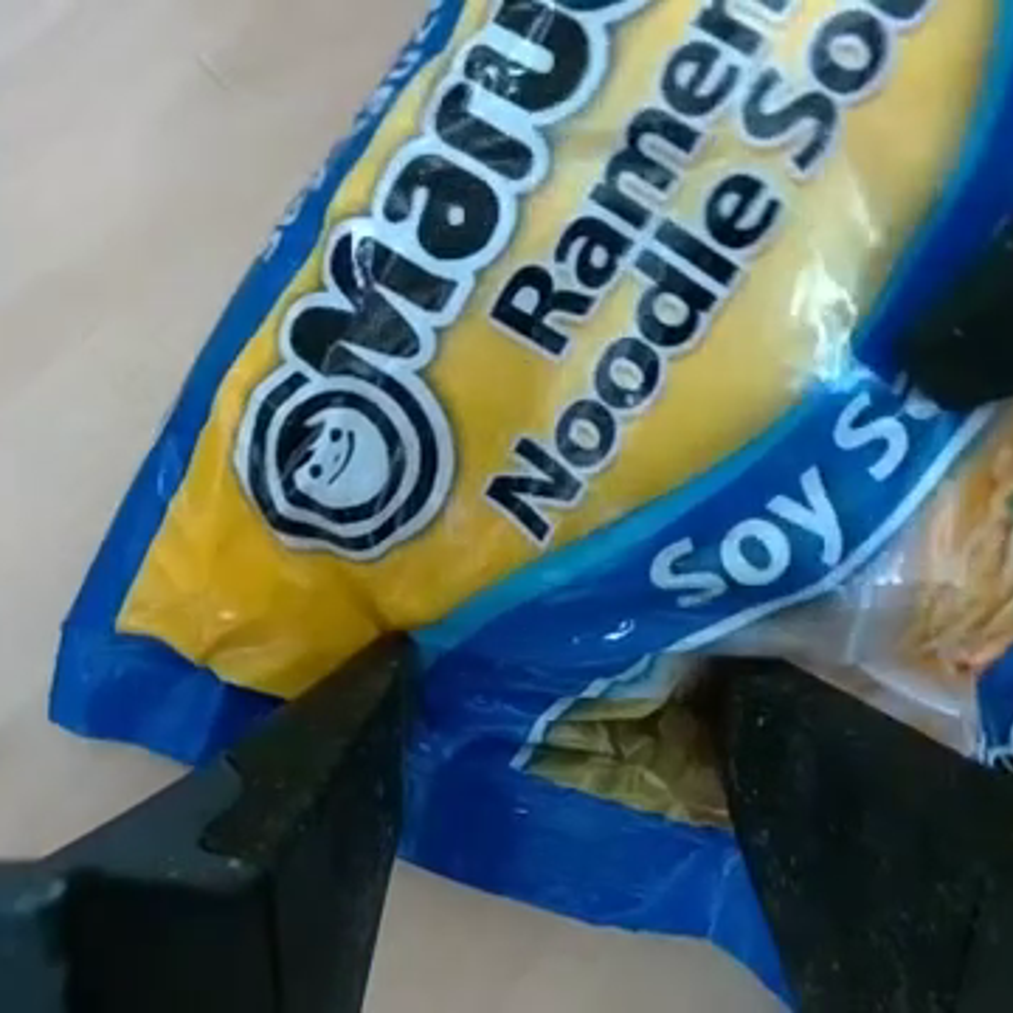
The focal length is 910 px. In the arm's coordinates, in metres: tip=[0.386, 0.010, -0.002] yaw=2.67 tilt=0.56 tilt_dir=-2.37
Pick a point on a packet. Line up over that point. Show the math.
Packet: at (550, 440)
Spot straight below the gripper: (556, 675)
Error right in the image ≈ -0.008 m
Error up in the image ≈ 0.022 m
Image right, in the arm's axes = (cos(yaw), sin(yaw)) = (cos(2.67), sin(2.67)) = (-0.891, 0.454)
Image up, in the arm's axes = (-sin(yaw), cos(yaw)) = (-0.454, -0.891)
Move = error right × image right + error up × image up = -0.008 × (-0.891, 0.454) + 0.022 × (-0.454, -0.891) = (-0.003, -0.023) m
Target = tip + move = (0.386, 0.010) + (-0.003, -0.023) = (0.383, -0.013) m
Distance to move = √((-0.003)² + (-0.023)²) = 0.023 m
Lined up already (within 0.02 m)? 0.023 ≥ 0.02, so no
